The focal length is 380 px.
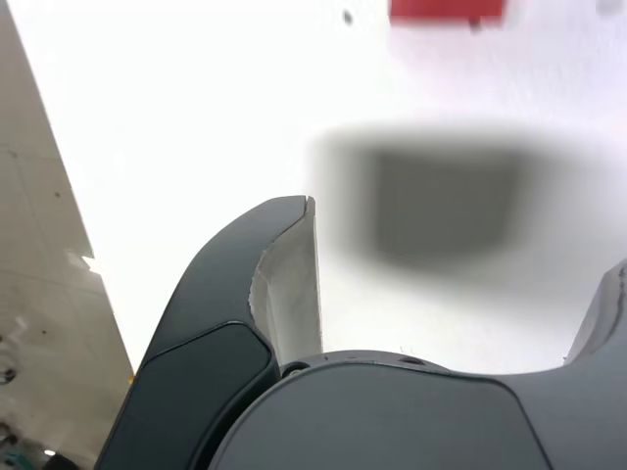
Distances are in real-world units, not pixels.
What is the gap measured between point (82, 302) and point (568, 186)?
1.890 meters

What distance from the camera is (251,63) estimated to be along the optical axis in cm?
20.3

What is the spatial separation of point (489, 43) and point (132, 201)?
0.244 meters

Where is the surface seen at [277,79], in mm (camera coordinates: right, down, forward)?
(-18, -84, 204)

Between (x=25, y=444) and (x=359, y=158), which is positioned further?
(x=25, y=444)

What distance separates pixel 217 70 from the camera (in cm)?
21.0

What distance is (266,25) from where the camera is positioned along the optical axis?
191 mm

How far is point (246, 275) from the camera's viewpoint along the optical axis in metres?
0.084

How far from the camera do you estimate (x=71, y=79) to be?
9.32 inches

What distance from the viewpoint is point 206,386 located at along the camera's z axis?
0.211ft

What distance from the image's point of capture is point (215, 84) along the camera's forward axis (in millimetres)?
215

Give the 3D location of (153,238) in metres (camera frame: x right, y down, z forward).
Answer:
(-0.121, 0.002, 0.294)

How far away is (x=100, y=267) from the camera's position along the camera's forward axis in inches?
13.06

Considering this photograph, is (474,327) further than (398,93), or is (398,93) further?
(474,327)

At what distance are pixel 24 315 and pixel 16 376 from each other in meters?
0.676

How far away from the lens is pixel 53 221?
1.453 m

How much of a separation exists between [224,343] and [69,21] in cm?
23.7

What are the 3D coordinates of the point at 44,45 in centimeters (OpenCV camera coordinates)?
(-16.1, -11.5, 22.9)

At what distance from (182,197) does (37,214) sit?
1533mm

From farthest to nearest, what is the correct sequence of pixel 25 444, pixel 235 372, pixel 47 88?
pixel 25 444, pixel 47 88, pixel 235 372

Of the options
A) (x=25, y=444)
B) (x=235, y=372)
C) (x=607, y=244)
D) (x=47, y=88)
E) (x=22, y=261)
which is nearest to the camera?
(x=235, y=372)

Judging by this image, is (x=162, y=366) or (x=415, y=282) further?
(x=415, y=282)

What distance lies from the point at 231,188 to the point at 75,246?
1.518 meters
